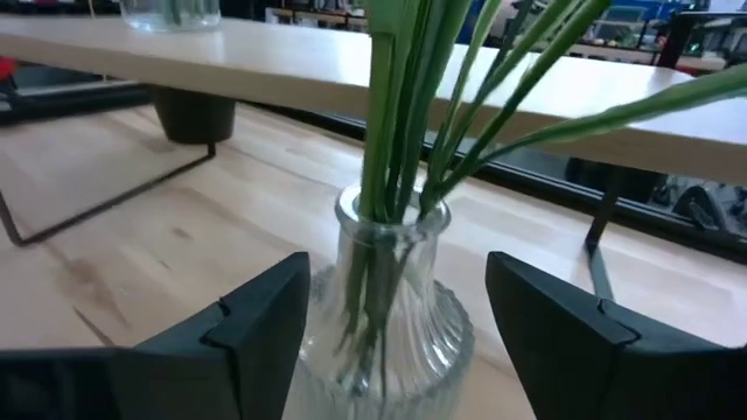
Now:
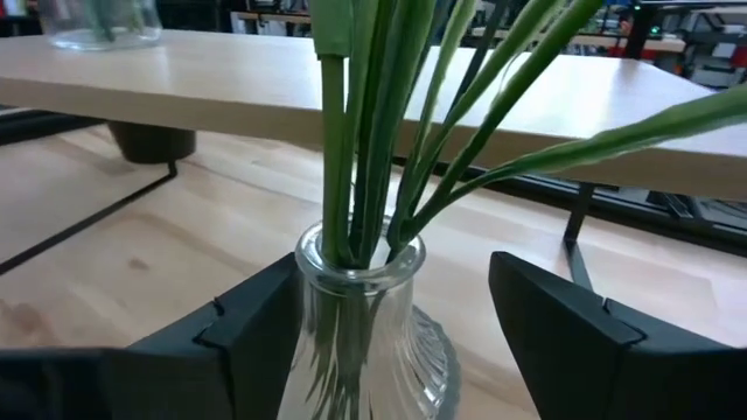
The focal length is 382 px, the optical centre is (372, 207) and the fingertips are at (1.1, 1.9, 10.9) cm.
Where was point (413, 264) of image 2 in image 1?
[440, 224]
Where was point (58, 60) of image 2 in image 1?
[133, 37]
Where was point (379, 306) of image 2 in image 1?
[407, 260]
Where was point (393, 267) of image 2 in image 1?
[423, 224]
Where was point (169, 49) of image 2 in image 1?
[226, 34]
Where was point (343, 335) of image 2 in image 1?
[372, 286]
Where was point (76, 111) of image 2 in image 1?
[144, 78]
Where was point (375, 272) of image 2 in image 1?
[406, 227]
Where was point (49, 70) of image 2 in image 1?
[126, 45]
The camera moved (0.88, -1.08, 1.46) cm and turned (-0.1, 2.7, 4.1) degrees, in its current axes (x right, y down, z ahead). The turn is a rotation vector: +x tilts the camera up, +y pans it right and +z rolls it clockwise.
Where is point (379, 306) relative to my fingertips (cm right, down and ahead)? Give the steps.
Same point in image 1: (407, 260)
Lens distortion: small
Corrected for the turn = (407, 260) rotated by (0.1, -2.7, -4.1) degrees = (393, 257)
Disparity in y = 257 - 306 = -49 px
Pixels from centre = 257 - 207 = 50 px
Depth = (focal length · move down - pixels from centre · move ahead) / disparity = (382 · (-1.08) - 50 · 1.46) / (-49) = (-412.56 - 73) / (-49) = -485.56 / (-49) = 9.9 cm
Right of the camera = (x - centre x) · depth / focal length = (379 - 372) · 9.9 / 382 = 0.2 cm
Down from the camera = (y - centre y) · depth / focal length = (306 - 207) · 9.9 / 382 = 2.6 cm
Offset = (right, down, depth) - fingertips = (0.2, 2.6, 9.9) - (1.1, 1.9, 10.9) = (-0.9, 0.7, -1.0) cm
If I closed now, would that point be between the fingertips? yes
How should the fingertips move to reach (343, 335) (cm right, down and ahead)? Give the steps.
Same point in image 1: (372, 286)
Lens distortion: small
Corrected for the turn = (372, 286) rotated by (0.1, -2.7, -4.1) degrees = (360, 286)
Disparity in y = 286 - 335 = -49 px
Pixels from centre = 286 - 207 = 79 px
Depth = (focal length · move down - pixels from centre · move ahead) / disparity = (382 · (-1.08) - 79 · 1.46) / (-49) = (-412.56 - 115.34) / (-49) = -527.9 / (-49) = 10.8 cm
Right of the camera = (x - centre x) · depth / focal length = (343 - 372) · 10.8 / 382 = -0.8 cm
Down from the camera = (y - centre y) · depth / focal length = (335 - 207) · 10.8 / 382 = 3.6 cm
Offset = (right, down, depth) - fingertips = (-0.8, 3.6, 10.8) - (1.1, 1.9, 10.9) = (-1.9, 1.7, -0.1) cm
If I closed now, would that point be between the fingertips? maybe
